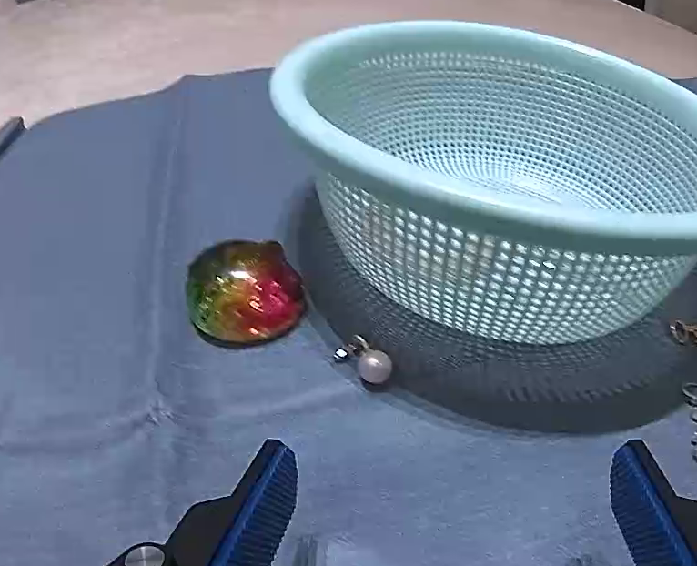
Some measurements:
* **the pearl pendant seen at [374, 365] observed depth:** 19.3 cm
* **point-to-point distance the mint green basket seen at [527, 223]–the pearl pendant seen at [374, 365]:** 8.1 cm
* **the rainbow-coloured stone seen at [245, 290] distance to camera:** 20.5 cm
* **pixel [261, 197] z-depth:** 28.2 cm
